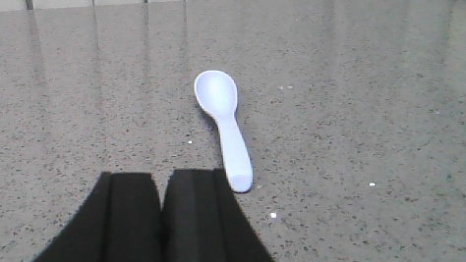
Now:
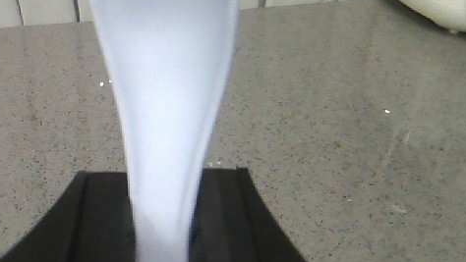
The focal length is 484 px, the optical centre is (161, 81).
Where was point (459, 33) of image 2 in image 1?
out of view
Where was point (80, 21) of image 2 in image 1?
[147, 1]
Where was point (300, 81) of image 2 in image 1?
[375, 39]
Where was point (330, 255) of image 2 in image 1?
[419, 156]
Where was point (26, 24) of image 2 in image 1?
[96, 3]
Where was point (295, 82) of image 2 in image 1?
[369, 40]
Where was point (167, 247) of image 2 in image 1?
out of view
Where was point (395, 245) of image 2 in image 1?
out of view
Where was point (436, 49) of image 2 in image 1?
out of view
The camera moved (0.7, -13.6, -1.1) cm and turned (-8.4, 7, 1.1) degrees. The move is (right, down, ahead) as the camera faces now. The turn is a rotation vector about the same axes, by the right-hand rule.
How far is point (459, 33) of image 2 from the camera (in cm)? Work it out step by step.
Same point in image 1: out of view, so can't triangulate
Estimated depth ~ 67.7 cm
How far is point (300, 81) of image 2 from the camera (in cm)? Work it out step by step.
Same point in image 1: (375, 39)
Lens distortion: small
With the camera's turn undone = (375, 39) rotated by (8.4, -7, -1.1) degrees = (310, -34)
Shift in y = -34 - 81 = -115 px
Pixels from centre = -34 - 81 = -115 px
Depth = (focal length * move down - pixels from centre * move ahead) / shift = (484 * (-13.6) - (-115) * (-1.1)) / (-115) = (-6582.4 - 126.5) / (-115) = -6708.9 / (-115) = 58.3 cm
